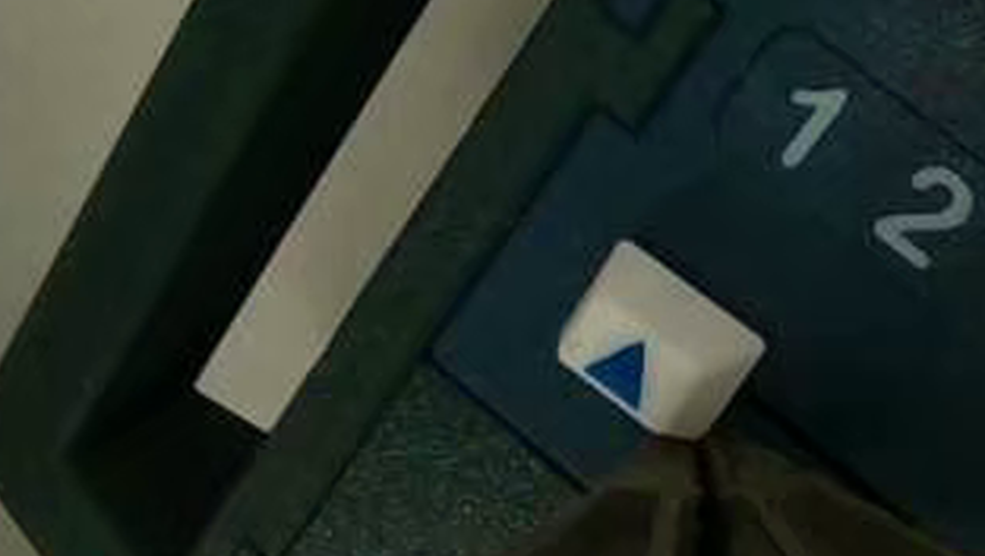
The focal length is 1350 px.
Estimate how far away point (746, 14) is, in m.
0.137
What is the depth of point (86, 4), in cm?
26.5
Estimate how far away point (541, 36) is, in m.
0.145
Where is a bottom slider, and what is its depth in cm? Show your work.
Position in the image: (658, 339)
Opposite edges: (585, 295), (732, 404)
Size in pixels = sqrt((732 - 585)**2 + (404 - 295)**2) = 183 px
Real size ~ 1.9 cm
Depth = focal length * real size / size in pixels = 1350 * 1.9 / 183 = 14.0 cm
